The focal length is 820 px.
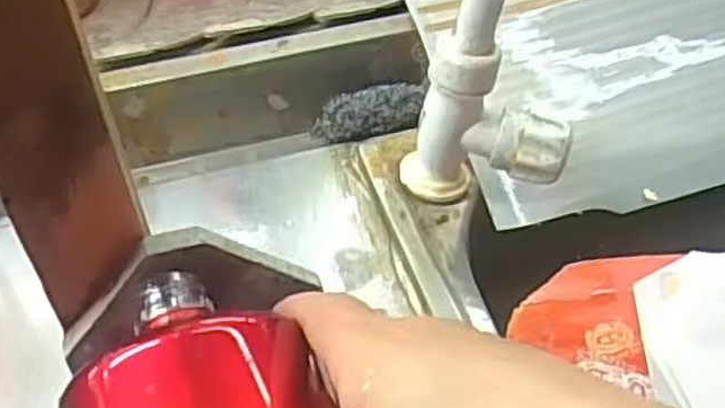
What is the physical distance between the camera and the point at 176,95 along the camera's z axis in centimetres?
50.4

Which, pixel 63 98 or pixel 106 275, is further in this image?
pixel 106 275

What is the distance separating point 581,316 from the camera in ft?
1.299

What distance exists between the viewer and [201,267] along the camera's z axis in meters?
0.288

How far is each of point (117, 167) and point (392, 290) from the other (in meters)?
0.194

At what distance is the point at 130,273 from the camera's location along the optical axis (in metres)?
0.285

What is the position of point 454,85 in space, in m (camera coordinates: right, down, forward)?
(0.046, -0.059, 0.408)

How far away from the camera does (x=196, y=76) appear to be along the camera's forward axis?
499 mm

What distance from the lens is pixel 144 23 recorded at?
0.555 metres

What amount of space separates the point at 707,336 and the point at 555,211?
12.3 centimetres

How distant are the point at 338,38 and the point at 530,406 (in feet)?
1.188

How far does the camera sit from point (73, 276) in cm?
28.8

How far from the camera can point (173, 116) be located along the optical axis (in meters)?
0.515

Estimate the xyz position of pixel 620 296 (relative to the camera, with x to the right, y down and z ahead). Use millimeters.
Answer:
(125, 45, 402)

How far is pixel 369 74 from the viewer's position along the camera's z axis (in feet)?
1.742

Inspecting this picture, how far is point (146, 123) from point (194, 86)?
0.041 m

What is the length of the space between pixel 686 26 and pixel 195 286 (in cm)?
37.7

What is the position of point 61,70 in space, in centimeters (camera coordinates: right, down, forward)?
(-8.7, -3.9, 23.6)

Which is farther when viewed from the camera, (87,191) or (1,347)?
(1,347)

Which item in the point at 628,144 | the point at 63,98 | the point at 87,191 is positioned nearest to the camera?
the point at 63,98

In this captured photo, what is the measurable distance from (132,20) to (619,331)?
37.4cm

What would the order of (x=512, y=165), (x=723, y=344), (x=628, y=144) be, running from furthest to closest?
1. (x=628, y=144)
2. (x=512, y=165)
3. (x=723, y=344)

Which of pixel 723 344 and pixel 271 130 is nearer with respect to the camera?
pixel 723 344
